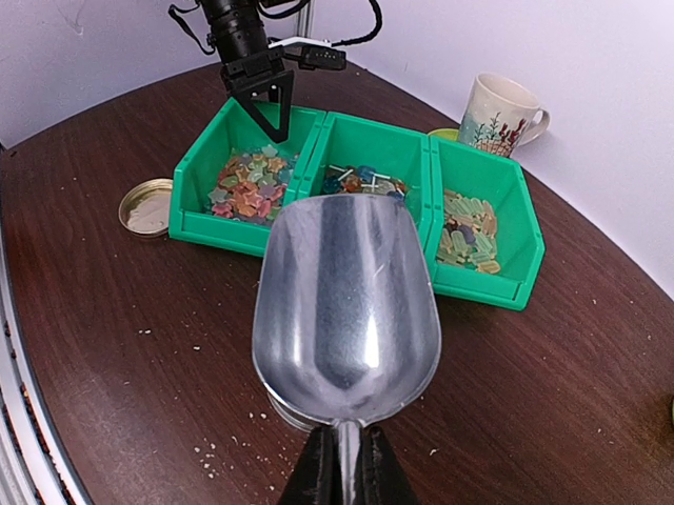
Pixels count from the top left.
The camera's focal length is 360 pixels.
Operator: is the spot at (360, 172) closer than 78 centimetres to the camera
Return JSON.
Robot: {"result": true}
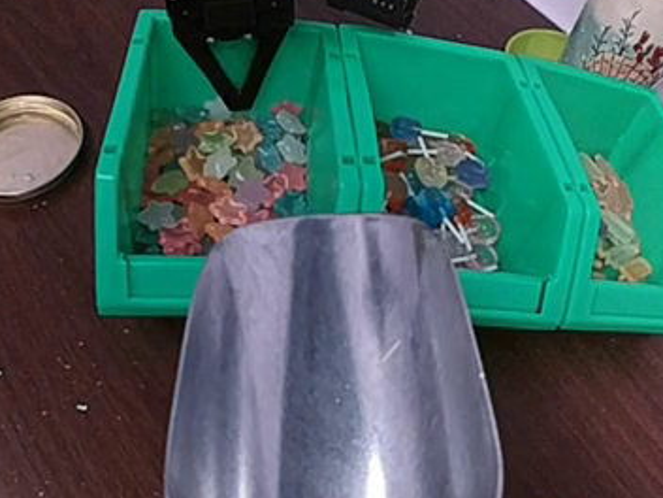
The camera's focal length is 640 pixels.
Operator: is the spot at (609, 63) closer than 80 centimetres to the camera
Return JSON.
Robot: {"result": true}
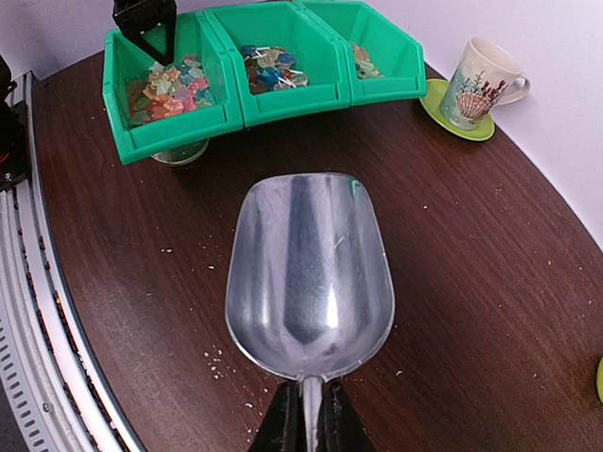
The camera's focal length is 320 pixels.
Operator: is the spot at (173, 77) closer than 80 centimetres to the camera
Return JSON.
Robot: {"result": true}
